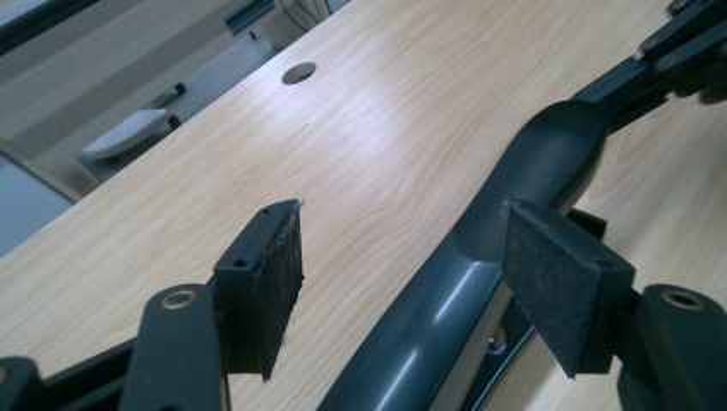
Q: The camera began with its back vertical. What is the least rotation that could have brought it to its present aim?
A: around 47°
